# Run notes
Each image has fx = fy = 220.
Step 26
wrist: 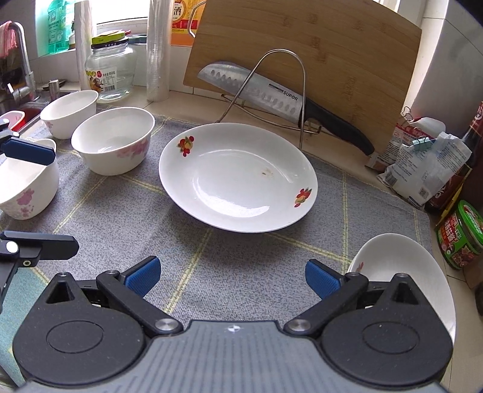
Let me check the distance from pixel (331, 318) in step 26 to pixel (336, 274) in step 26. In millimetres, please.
45 mm.

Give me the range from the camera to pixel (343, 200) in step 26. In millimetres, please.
281 mm.

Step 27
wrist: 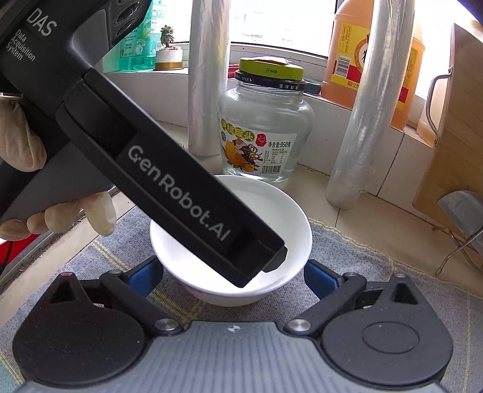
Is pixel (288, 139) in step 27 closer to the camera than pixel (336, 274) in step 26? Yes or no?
No.

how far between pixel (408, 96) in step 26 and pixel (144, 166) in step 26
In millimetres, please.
490 mm.

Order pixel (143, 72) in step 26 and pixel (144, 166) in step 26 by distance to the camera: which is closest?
Pixel (144, 166) in step 26.

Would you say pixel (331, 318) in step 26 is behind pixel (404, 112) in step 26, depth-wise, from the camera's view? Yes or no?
No.

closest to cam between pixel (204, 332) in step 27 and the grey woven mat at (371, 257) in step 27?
Pixel (204, 332) in step 27.

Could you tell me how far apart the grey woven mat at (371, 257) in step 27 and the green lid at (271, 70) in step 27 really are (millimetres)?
211 mm.

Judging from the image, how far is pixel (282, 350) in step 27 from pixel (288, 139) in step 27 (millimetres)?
209 mm.

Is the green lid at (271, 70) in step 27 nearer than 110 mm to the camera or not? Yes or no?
No.

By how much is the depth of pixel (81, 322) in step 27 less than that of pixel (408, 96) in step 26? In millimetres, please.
256 mm.

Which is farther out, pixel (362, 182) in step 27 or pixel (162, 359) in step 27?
Pixel (362, 182) in step 27.

